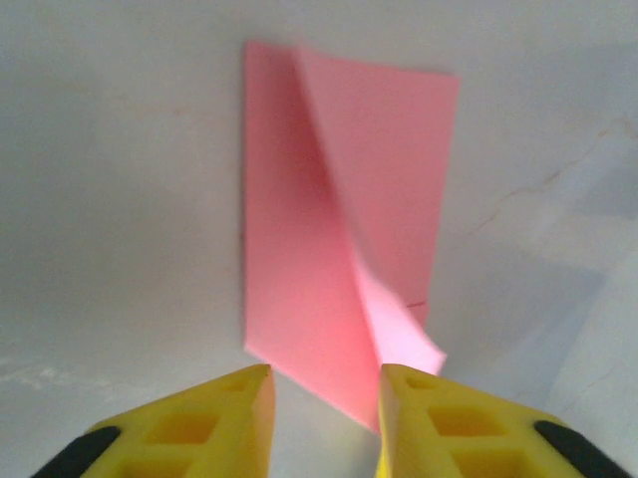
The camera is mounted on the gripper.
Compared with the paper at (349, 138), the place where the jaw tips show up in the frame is lower.
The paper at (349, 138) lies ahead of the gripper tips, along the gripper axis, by 2.9 inches.
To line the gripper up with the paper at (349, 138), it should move 0.3 inches to the right and 1.7 inches up.
